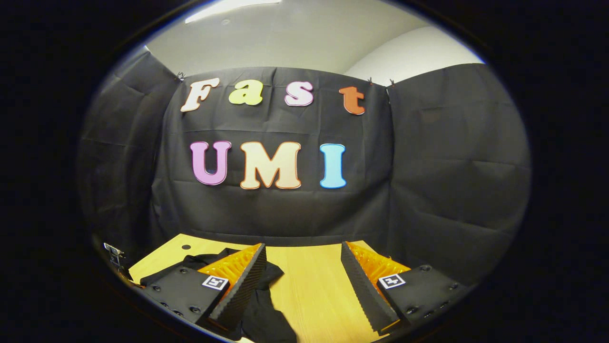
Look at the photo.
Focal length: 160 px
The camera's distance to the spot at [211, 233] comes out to 85.5cm.
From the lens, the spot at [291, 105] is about 87.3cm away.
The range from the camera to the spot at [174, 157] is 74.5cm.
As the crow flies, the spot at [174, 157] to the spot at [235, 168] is 44.5cm.
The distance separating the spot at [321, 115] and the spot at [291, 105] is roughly 20.3cm.
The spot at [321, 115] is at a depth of 89.5cm.
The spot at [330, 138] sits 90.5cm from the camera.
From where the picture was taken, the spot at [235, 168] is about 84.9cm away.
